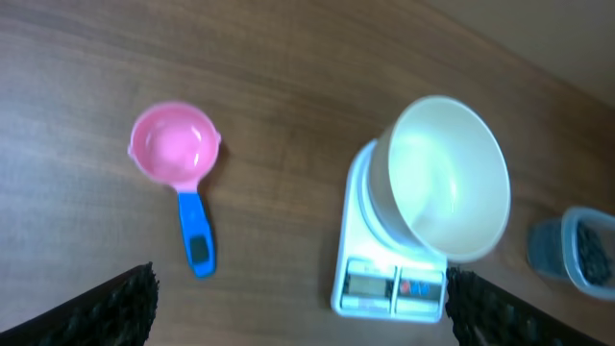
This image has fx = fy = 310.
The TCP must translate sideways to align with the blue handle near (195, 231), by 10cm to the left.
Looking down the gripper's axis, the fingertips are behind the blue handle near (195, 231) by 17cm.
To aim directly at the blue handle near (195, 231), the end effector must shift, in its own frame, down.
